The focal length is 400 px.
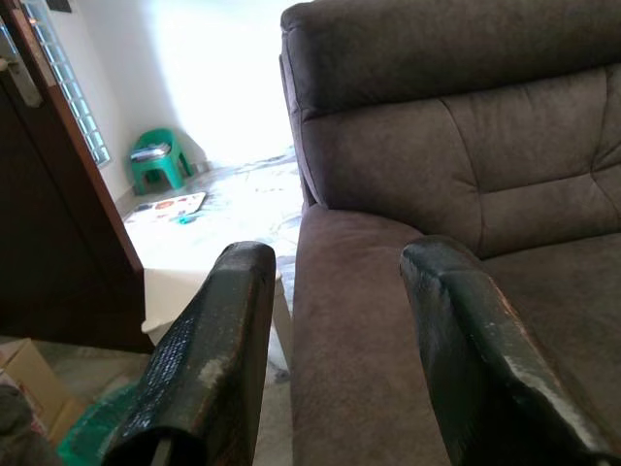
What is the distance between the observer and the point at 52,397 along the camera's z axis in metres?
0.827

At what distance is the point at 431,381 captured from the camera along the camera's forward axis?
83mm

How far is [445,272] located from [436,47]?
0.708m

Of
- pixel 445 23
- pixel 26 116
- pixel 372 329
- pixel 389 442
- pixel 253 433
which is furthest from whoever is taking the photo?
pixel 26 116

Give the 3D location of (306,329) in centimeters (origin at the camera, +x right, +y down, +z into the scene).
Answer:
(-0.9, 12.3, 47.8)

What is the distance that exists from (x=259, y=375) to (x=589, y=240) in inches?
33.92

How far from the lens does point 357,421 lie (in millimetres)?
336

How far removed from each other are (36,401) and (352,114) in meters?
0.847

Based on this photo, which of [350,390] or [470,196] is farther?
[470,196]

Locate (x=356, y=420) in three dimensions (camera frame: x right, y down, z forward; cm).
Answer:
(3.7, 16.6, 33.7)

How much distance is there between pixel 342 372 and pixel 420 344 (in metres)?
0.318

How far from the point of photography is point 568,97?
73.2cm

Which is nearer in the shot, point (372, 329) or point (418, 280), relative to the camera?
point (418, 280)

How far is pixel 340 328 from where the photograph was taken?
1.463ft

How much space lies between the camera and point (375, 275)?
1.753 feet

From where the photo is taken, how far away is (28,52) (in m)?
0.862

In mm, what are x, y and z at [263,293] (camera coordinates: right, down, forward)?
(-10, 13, 80)

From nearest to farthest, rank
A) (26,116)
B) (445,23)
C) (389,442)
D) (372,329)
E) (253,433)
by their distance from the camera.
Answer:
(253,433)
(389,442)
(372,329)
(445,23)
(26,116)

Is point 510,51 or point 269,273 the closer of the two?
point 269,273

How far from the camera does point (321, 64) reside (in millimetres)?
702

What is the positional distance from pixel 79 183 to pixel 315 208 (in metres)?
0.638

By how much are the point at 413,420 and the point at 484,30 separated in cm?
64.6

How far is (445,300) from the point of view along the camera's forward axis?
0.071 m
